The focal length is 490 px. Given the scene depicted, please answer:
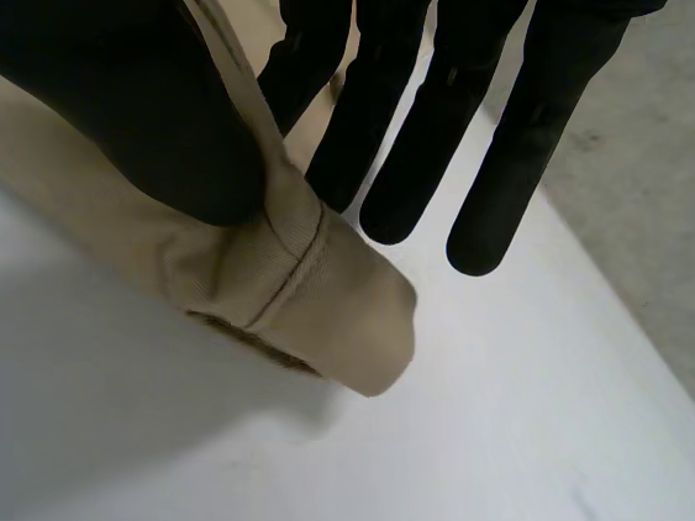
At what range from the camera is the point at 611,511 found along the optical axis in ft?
1.014

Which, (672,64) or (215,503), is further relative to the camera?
(672,64)

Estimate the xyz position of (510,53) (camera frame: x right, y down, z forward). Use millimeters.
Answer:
(195, -248, 589)

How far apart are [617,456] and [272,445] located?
0.949 feet

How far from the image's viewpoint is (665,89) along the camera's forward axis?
513 millimetres

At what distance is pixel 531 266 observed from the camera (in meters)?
0.447

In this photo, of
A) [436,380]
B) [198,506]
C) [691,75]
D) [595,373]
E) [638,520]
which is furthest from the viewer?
[691,75]

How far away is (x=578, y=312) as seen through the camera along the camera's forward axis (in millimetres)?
458

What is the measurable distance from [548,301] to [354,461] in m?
0.290

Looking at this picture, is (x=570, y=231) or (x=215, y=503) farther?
(x=570, y=231)

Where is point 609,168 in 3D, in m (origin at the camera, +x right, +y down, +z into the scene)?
(0.292, -0.103, 0.553)

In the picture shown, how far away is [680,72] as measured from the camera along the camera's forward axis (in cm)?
50.5

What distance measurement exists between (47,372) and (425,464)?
159 millimetres

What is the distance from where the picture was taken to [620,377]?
44.0cm

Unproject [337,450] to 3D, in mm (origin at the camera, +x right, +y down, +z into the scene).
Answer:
(-4, 75, 192)

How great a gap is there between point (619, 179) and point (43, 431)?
1.919 ft

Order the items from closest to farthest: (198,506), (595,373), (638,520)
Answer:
(198,506) < (638,520) < (595,373)

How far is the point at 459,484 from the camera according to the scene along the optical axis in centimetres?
23.0

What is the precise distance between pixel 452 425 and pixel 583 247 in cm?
40.8

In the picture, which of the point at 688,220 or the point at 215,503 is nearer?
the point at 215,503

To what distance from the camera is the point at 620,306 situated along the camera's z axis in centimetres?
54.9

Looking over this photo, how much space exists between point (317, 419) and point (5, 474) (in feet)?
0.343

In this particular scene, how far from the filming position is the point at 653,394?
47.3 centimetres
